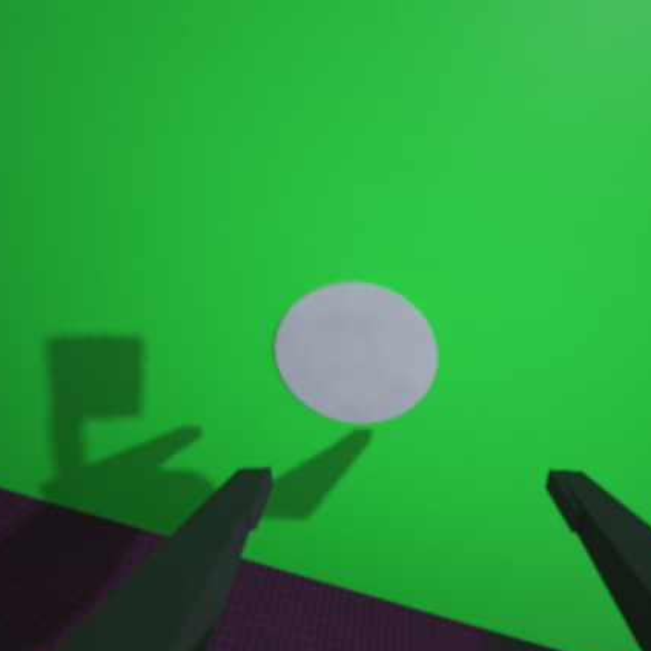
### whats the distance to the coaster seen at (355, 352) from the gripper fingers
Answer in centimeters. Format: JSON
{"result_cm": 11.4}

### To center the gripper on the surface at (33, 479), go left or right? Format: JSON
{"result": "left"}

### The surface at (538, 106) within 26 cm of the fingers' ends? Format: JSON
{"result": true}

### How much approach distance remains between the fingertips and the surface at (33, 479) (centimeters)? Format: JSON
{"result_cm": 15.9}

